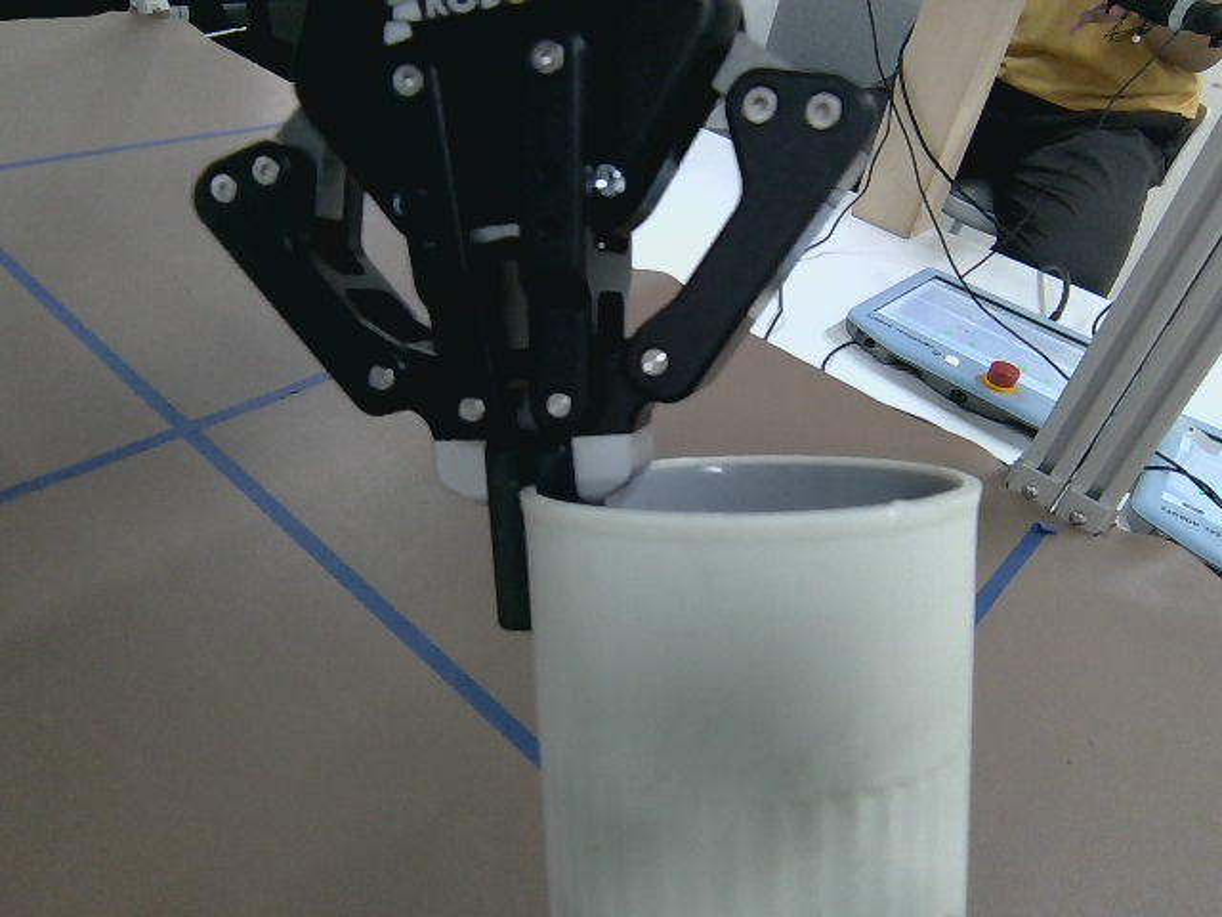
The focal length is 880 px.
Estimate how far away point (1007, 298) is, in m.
1.092
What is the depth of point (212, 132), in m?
0.860
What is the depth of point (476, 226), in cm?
15.7
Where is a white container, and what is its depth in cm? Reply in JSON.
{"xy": [753, 621], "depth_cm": 13.3}
